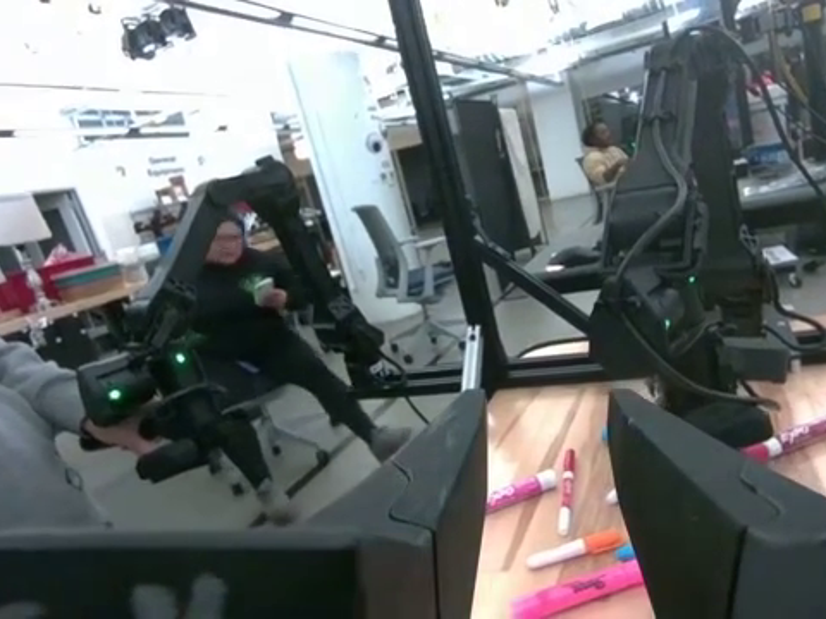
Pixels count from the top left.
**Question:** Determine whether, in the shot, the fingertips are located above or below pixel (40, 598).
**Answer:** Above

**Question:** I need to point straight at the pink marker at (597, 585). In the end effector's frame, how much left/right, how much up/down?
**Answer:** Right by 6.8 centimetres, then down by 28.8 centimetres

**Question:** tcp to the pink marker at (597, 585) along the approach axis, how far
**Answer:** 22.8 centimetres

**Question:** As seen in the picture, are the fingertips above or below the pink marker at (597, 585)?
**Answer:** Above

